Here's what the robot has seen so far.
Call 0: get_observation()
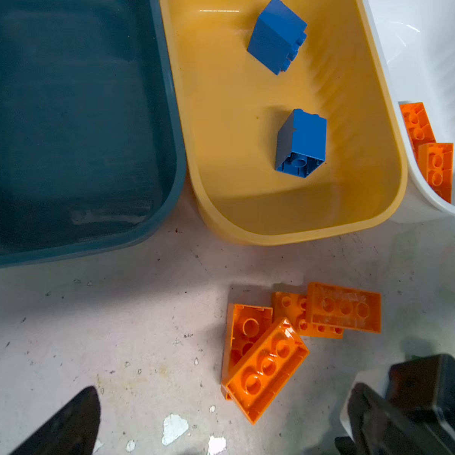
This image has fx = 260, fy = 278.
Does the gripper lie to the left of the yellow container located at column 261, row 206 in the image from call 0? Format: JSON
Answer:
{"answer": true}
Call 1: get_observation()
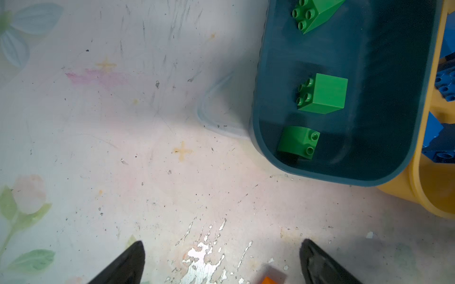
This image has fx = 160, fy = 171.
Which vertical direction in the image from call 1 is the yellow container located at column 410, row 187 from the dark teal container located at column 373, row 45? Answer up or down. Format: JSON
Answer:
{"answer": "down"}
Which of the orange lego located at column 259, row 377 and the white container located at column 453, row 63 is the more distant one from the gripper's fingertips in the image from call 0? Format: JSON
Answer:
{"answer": "white container"}
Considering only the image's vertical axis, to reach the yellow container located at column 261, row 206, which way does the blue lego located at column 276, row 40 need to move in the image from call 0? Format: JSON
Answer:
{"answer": "down"}
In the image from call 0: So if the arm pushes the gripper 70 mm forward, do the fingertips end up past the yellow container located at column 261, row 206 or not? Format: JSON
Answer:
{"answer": false}
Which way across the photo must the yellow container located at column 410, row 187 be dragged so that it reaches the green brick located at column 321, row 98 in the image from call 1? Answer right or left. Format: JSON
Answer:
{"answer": "left"}
